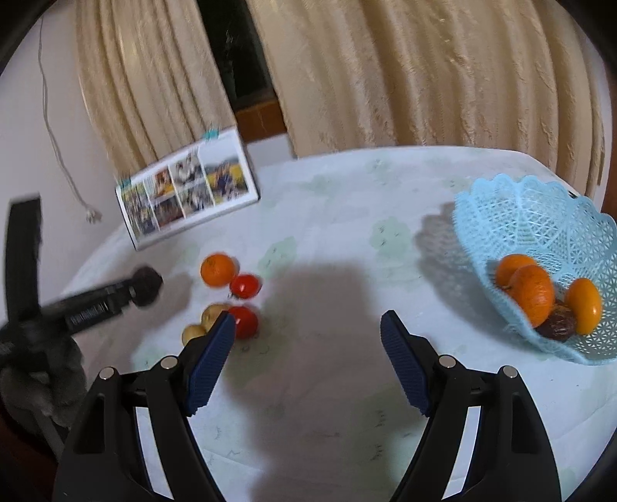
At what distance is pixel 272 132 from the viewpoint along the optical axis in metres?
0.700

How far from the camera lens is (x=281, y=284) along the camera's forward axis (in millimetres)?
226

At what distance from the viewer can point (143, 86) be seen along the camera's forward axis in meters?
0.503

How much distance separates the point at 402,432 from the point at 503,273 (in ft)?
0.422

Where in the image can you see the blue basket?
(548,232)

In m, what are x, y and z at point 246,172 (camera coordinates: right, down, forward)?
(-0.103, -0.141, 0.391)

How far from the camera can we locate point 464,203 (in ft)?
0.550

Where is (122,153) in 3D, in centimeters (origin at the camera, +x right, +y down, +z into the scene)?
(-77.5, -42.1, 71.0)

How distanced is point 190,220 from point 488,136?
864mm

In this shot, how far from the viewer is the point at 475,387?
57mm

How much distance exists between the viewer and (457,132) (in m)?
0.494

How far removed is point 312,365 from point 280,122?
2.381ft

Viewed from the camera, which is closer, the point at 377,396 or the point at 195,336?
the point at 377,396

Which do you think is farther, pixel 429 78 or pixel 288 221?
pixel 429 78

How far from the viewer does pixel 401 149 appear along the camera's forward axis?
1.304ft

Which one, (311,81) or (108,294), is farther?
(311,81)

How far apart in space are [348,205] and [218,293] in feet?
0.651

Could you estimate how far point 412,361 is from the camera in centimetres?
7.4
